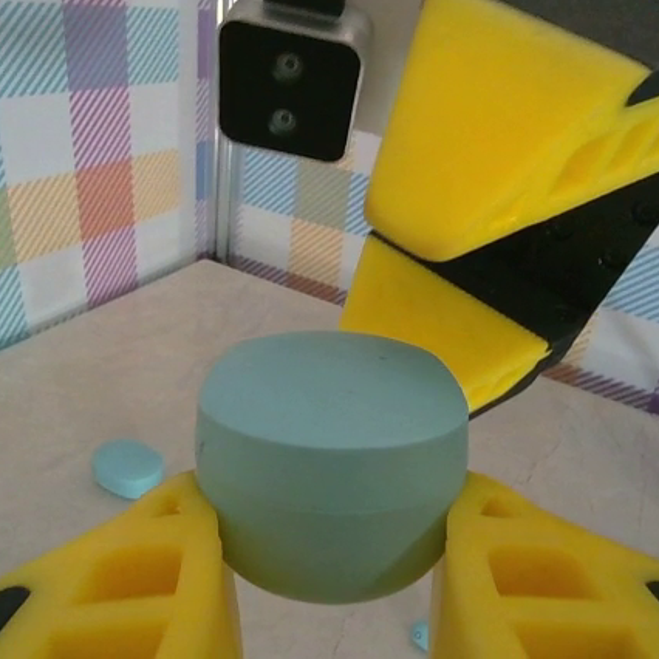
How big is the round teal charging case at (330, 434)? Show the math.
Real size ≈ 3.9 cm
Edge pixels: (326, 602), (334, 332)
Size in pixels = √((334 − 326)² + (602 − 332)²) = 270 px
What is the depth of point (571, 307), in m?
0.168
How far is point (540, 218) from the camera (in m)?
0.096
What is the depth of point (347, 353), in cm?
9.3
